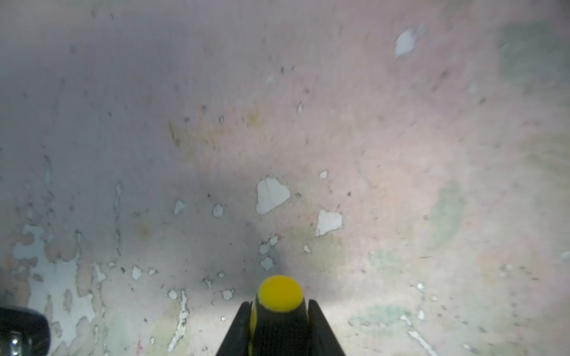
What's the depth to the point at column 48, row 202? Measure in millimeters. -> Around 115 mm.
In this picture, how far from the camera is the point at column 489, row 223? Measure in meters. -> Around 0.105 m.
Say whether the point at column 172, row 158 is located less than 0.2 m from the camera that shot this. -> Yes.
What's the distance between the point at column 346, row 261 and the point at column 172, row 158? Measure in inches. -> Around 4.3 in.
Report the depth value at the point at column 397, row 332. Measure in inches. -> Around 4.5 in.
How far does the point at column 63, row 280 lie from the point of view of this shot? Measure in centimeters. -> Around 12.1 cm.
